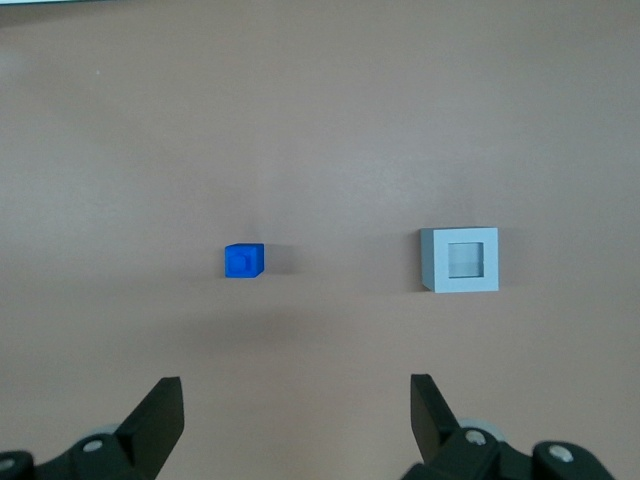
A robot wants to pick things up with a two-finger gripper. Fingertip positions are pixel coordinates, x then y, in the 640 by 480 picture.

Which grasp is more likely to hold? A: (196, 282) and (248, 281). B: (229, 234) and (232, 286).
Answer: B

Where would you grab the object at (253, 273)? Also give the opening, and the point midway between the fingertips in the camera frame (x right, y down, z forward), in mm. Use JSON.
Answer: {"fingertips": [[223, 260], [266, 260]], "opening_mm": 65, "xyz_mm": [-119, 30, 577]}

